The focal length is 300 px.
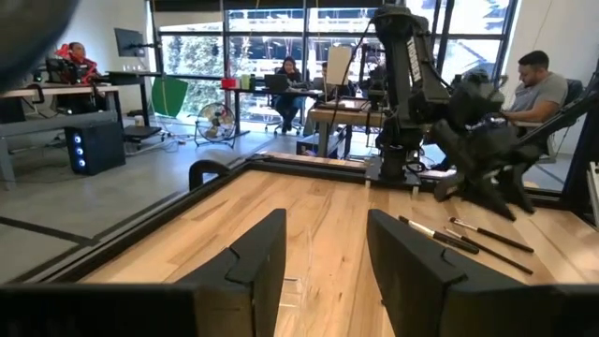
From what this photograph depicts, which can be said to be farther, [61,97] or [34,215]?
[61,97]

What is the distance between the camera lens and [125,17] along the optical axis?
13.849 feet

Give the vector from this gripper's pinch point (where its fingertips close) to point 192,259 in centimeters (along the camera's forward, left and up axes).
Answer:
(31.9, 16.5, -10.6)

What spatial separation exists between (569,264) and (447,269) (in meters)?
0.541

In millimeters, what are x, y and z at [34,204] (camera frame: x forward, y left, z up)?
(2526, 2252, -276)

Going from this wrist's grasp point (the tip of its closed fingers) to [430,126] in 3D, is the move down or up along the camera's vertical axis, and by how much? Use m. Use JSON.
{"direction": "up", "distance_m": 0.099}

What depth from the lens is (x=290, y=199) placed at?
644mm

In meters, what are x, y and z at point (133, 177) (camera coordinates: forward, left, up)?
(3.211, 1.790, -0.060)

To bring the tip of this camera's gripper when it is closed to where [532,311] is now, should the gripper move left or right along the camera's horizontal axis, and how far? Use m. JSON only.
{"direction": "right", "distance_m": 0.021}

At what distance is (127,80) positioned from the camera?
3904mm

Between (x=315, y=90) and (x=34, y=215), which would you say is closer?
(x=34, y=215)

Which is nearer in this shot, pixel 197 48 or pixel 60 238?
pixel 60 238

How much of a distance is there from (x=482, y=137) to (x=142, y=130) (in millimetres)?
4329

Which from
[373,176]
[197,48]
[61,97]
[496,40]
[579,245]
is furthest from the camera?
[197,48]

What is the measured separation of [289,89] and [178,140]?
1.986 m

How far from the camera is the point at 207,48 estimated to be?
4499 mm

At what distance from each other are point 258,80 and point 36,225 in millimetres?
2854

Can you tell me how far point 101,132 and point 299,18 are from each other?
282.3 centimetres

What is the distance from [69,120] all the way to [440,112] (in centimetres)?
376.7

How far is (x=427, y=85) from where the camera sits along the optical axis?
0.538 meters

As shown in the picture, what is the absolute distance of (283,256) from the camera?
0.097 metres

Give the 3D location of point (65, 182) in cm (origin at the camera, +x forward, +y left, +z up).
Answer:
(303.0, 238.7, -10.5)

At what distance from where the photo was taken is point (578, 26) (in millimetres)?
3240

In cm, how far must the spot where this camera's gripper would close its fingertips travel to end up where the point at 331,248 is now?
37.6

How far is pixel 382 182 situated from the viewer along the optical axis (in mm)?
714

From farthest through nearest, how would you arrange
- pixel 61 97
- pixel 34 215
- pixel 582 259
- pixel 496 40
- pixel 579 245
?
pixel 496 40 → pixel 61 97 → pixel 34 215 → pixel 579 245 → pixel 582 259

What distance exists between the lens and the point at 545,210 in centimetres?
63.0
